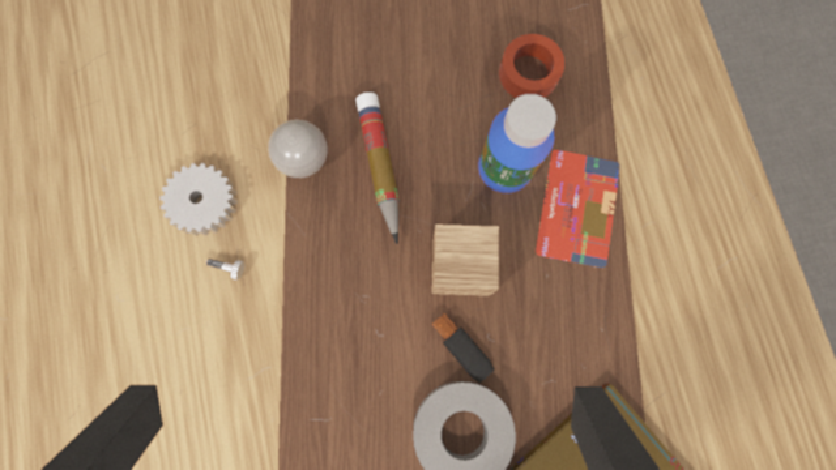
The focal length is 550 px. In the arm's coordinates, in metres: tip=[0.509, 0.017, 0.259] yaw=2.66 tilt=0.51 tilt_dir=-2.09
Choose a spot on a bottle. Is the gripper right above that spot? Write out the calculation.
Bottle: pixel (517, 144)
Where the gripper would land: (398, 366)
Gap right in the picture ≈ 0.077 m
Gap up in the picture ≈ 0.140 m
Picture right, in the arm's axes = (cos(yaw), sin(yaw)) = (cos(2.66), sin(2.66)) = (-0.886, 0.463)
Picture up, in the arm's axes = (-sin(yaw), cos(yaw)) = (-0.463, -0.886)
Move = gap right × picture right + gap up × picture up = 0.077 × (-0.886, 0.463) + 0.140 × (-0.463, -0.886) = (-0.133, -0.088) m
Goal = tip + move = (0.509, 0.017) + (-0.133, -0.088) = (0.376, -0.071) m
Length of the move = √((-0.133)² + (-0.088)²) = 0.159 m
Lined up (within 0.02 m)? 0.159 ≥ 0.02, so no
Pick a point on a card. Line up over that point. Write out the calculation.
Card: pixel (578, 209)
Where the gripper would land: (398, 366)
Gap right in the picture ≈ 0.138 m
Gap up in the picture ≈ 0.118 m
Picture right, in the arm's axes = (cos(yaw), sin(yaw)) = (cos(2.66), sin(2.66)) = (-0.886, 0.463)
Picture up, in the arm's axes = (-sin(yaw), cos(yaw)) = (-0.463, -0.886)
Move = gap right × picture right + gap up × picture up = 0.138 × (-0.886, 0.463) + 0.118 × (-0.463, -0.886) = (-0.177, -0.041) m
Goal = tip + move = (0.509, 0.017) + (-0.177, -0.041) = (0.332, -0.024) m
Length of the move = √((-0.177)² + (-0.041)²) = 0.182 m
Lined up to begin with (within 0.02 m)? 0.182 ≥ 0.02, so no
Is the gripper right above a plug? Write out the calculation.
Plug: pixel (464, 349)
Where the gripper would land: (398, 366)
Gap right in the picture ≈ 0.047 m
Gap up in the picture ≈ 0.012 m
Picture right, in the arm's axes = (cos(yaw), sin(yaw)) = (cos(2.66), sin(2.66)) = (-0.886, 0.463)
Picture up, in the arm's axes = (-sin(yaw), cos(yaw)) = (-0.463, -0.886)
Move = gap right × picture right + gap up × picture up = 0.047 × (-0.886, 0.463) + 0.012 × (-0.463, -0.886) = (-0.047, 0.011) m
Goal = tip + move = (0.509, 0.017) + (-0.047, 0.011) = (0.462, 0.028) m
Length of the move = √((-0.047)² + 0.011²) = 0.048 m
Lined up (within 0.02 m)? 0.048 ≥ 0.02, so no
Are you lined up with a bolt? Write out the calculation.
Bolt: pixel (230, 268)
Where the gripper would land: (398, 366)
Gap right in the picture ≈ -0.122 m
Gap up in the picture ≈ 0.070 m
Picture right, in the arm's axes = (cos(yaw), sin(yaw)) = (cos(2.66), sin(2.66)) = (-0.886, 0.463)
Picture up, in the arm's axes = (-sin(yaw), cos(yaw)) = (-0.463, -0.886)
Move = gap right × picture right + gap up × picture up = -0.122 × (-0.886, 0.463) + 0.070 × (-0.463, -0.886) = (0.076, -0.119) m
Goal = tip + move = (0.509, 0.017) + (0.076, -0.119) = (0.585, -0.102) m
Length of the move = √(0.076² + (-0.119)²) = 0.141 m
Lined up (within 0.02 m)? 0.141 ≥ 0.02, so no
